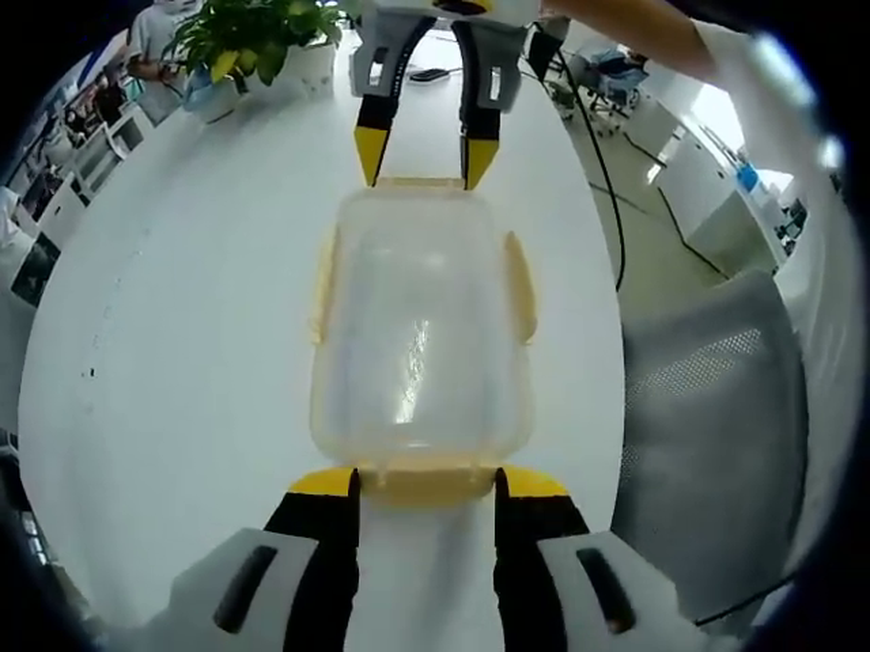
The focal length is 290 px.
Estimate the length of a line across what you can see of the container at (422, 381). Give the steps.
True span ≈ 16.1 cm
Edge pixels: (316, 328), (522, 328)
Apparent span = 522 - 316 = 206 px
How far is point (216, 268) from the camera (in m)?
0.222
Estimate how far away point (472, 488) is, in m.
0.117
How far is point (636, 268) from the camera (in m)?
1.353
